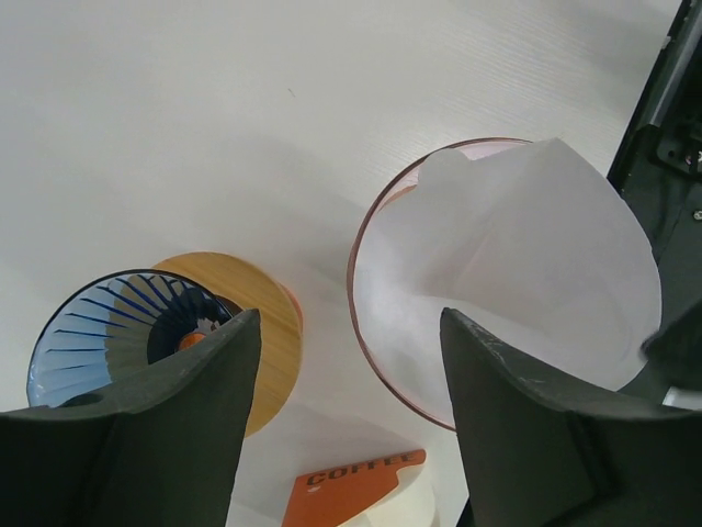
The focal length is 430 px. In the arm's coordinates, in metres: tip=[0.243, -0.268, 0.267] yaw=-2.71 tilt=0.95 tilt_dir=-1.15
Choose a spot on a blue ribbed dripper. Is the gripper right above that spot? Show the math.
Blue ribbed dripper: pixel (121, 329)
Going straight down, the gripper lands at: (349, 315)
Error right in the picture ≈ -0.120 m
Error up in the picture ≈ -0.010 m
Picture right, in the arm's axes = (cos(yaw), sin(yaw)) = (cos(-2.71), sin(-2.71)) = (-0.908, -0.418)
Picture up, in the arm's axes = (-sin(yaw), cos(yaw)) = (0.418, -0.908)
Move = error right × picture right + error up × picture up = -0.120 × (-0.908, -0.418) + (-0.010) × (0.418, -0.908) = (0.105, 0.059) m
New position = tip + move = (0.243, -0.268) + (0.105, 0.059) = (0.348, -0.209) m
Distance to move = √(0.105² + 0.059²) = 0.120 m
Lined up (within 0.02 m)? 0.120 ≥ 0.02, so no
